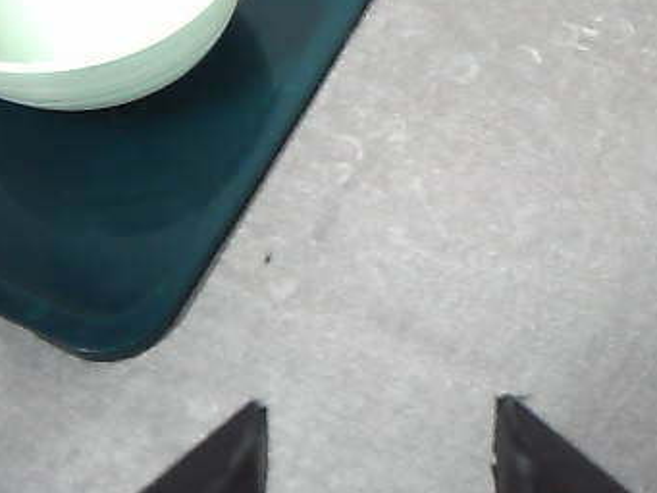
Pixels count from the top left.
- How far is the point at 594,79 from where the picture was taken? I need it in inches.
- 14.0 inches.
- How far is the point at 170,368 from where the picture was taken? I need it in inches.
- 12.1 inches.
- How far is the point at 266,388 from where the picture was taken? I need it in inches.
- 11.9 inches.
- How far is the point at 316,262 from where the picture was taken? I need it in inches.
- 12.7 inches.
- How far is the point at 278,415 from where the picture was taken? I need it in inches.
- 11.8 inches.
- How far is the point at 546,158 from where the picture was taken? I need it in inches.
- 13.4 inches.
